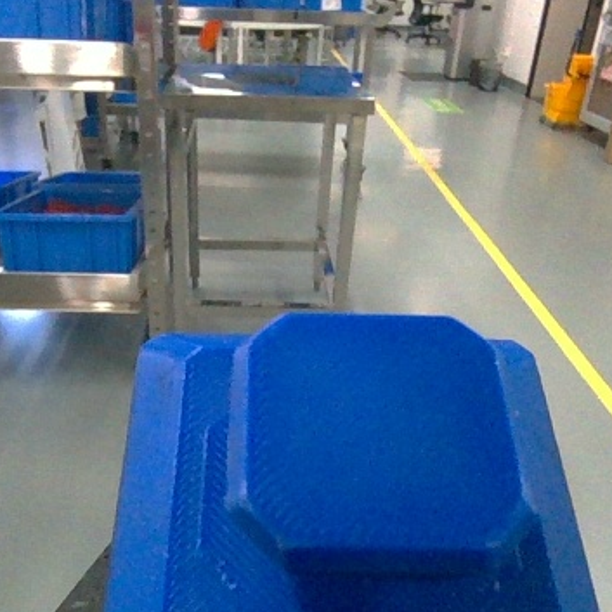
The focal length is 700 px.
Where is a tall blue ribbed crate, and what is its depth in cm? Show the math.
Position in the image: (352, 600)
Opposite edges: (113, 550), (581, 550)
Size in the image = 581 − 113 = 468 px
True size ≈ 4.5 cm
Distance from the camera = focal length × true size / size in the image = 700 × 4.5 / 468 = 6.7 cm
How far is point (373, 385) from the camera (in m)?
0.06
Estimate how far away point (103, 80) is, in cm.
156.4
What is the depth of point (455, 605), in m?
0.06
